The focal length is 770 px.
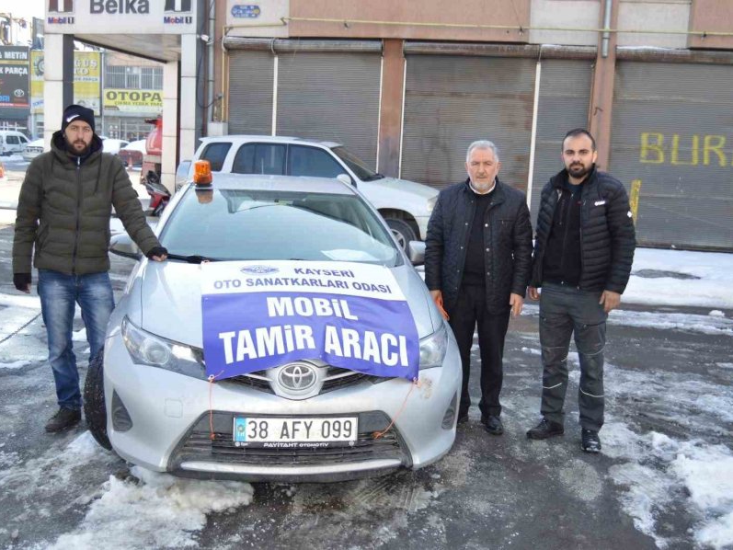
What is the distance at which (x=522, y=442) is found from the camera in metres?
4.57

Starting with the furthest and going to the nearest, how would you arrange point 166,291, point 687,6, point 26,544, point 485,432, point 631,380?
point 687,6 > point 631,380 > point 485,432 > point 166,291 > point 26,544

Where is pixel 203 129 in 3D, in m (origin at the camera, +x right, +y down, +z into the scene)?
(-3.12, -2.80, 14.65)

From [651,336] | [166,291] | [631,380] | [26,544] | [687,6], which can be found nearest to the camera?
[26,544]

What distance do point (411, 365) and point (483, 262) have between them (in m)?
1.24

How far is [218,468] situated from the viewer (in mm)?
3256

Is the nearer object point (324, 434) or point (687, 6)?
point (324, 434)

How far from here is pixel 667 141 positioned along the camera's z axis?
1398 centimetres

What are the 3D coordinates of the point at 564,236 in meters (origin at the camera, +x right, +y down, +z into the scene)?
(1.13, -0.22, 4.43)

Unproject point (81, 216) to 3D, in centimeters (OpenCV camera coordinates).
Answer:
(-163, -33, 436)

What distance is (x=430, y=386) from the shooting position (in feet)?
11.7

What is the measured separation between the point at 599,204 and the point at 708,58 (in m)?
10.9

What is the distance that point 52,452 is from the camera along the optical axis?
4.10 m

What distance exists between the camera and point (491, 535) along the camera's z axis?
343cm

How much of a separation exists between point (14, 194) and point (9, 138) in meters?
28.4

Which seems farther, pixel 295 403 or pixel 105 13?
pixel 105 13

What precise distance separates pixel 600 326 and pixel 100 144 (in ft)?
10.1

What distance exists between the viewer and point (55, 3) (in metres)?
14.6

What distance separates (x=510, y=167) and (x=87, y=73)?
5195cm

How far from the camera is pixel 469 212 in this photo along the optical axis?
4558mm

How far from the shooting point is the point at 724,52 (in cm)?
1355

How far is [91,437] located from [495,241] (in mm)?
2558
